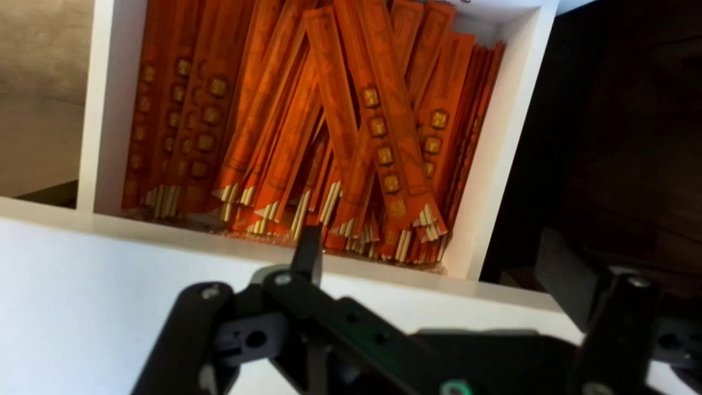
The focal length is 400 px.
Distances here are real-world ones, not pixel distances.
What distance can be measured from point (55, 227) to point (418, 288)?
0.818 ft

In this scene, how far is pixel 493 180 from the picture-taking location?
34.8 cm

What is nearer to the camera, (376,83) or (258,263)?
(258,263)

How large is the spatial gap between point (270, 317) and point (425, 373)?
52mm

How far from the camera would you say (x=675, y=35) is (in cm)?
85.8

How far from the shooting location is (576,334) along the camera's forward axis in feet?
1.006

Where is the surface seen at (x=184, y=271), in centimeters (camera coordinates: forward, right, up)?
(27.5, -11.6, -4.9)

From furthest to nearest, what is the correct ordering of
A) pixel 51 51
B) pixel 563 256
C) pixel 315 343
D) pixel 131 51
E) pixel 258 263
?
pixel 51 51, pixel 131 51, pixel 258 263, pixel 563 256, pixel 315 343

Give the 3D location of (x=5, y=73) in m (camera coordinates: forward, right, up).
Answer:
(1.046, -0.906, 0.325)

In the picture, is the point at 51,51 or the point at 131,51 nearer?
the point at 131,51

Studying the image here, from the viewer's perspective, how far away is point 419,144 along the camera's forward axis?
0.390m

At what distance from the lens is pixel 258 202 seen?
15.82 inches

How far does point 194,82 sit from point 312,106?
0.365 feet

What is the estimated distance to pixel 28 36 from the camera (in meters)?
1.026

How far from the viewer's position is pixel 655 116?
2.826ft

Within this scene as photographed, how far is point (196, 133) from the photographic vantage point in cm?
38.6

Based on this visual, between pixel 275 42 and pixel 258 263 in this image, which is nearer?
pixel 258 263

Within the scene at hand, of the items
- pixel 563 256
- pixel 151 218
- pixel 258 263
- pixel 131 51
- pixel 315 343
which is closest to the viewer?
pixel 315 343

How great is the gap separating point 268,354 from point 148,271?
7.67 inches

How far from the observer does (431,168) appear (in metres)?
0.394

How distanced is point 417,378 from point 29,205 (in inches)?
12.84

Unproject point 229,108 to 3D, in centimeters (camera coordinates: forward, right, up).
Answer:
(38.6, -11.9, 8.7)

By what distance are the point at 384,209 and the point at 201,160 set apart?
18.6cm
